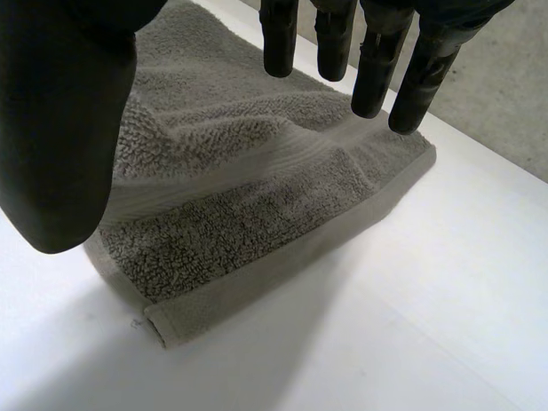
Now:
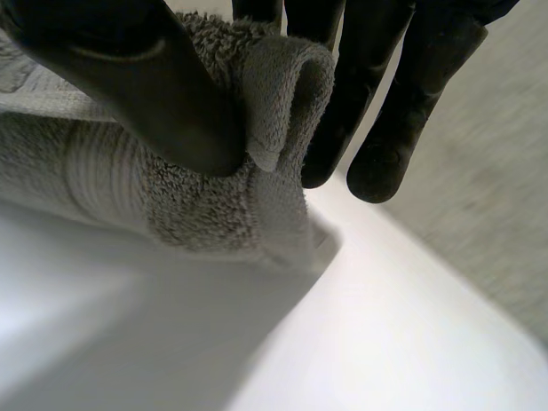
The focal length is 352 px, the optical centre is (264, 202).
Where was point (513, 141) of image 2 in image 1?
out of view
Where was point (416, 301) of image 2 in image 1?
[531, 220]
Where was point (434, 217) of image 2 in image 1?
[538, 137]
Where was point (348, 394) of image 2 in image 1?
[486, 295]
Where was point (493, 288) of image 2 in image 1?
out of view
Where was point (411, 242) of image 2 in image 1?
[513, 167]
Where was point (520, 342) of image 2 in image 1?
out of view
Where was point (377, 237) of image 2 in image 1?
[477, 163]
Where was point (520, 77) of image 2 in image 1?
out of view
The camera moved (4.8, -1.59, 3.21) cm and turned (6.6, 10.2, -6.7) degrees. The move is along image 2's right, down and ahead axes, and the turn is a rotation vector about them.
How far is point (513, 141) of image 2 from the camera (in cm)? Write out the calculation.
Match in image 1: out of view, so can't triangulate
Depth by eye ≈ 54.3 cm
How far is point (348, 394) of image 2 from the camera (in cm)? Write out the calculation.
Match in image 1: (486, 295)
Lens distortion: small
Corrected for the turn = (486, 295) rotated by (-6.6, -10.2, 6.7) degrees = (400, 351)
Disparity in x = 400 - 348 = 52 px
Pixels from centre = 400 - 264 = 136 px
Depth = (focal length · move right - pixels from centre · move ahead) / disparity = (352 · 4.8 - 136 · 3.21) / 52 = (1689.6 - 436.56) / 52 = 1253.04 / 52 = 24.1 cm
